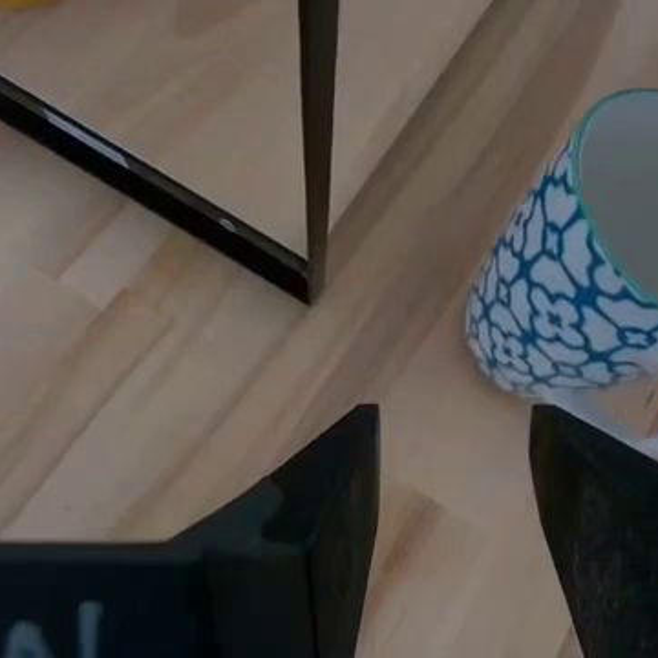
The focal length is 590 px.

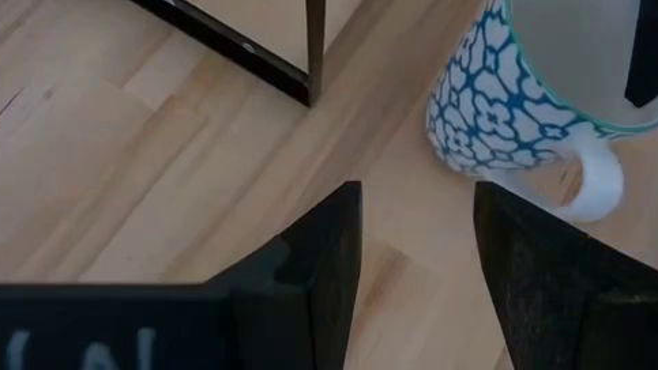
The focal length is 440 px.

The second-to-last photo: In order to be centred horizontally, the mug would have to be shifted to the left.
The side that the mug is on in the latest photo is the right.
